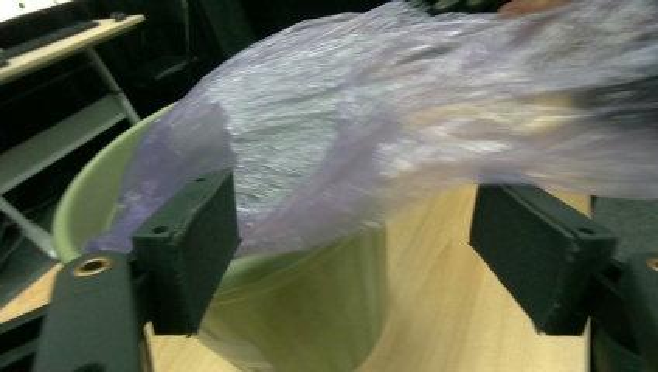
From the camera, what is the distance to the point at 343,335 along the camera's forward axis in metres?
0.232

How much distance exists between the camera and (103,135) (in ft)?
6.734

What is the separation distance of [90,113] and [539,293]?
2.269 meters

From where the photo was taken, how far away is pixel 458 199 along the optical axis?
1.337 ft

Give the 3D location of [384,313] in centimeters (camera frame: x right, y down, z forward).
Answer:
(4.7, 11.0, 28.8)

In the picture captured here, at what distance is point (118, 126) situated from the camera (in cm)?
207.9

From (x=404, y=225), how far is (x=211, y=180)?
0.330 metres

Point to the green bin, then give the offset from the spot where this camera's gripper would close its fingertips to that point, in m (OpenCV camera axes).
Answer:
[311, 303], offset (-0.020, 0.058, 0.075)

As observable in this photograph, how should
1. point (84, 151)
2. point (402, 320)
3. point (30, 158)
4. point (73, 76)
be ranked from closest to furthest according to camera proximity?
point (402, 320)
point (30, 158)
point (73, 76)
point (84, 151)

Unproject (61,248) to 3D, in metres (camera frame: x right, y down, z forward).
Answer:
(-0.140, 0.033, 0.175)

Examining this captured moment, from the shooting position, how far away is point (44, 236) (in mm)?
1578

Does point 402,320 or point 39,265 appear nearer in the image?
point 402,320

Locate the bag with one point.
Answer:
(373,132)

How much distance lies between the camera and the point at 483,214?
0.096 m

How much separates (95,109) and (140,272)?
7.345 feet

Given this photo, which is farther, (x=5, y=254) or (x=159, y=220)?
(x=5, y=254)

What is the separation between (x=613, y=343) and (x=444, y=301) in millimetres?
268

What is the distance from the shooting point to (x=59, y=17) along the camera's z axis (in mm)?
1656

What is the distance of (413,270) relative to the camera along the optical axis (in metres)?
0.347
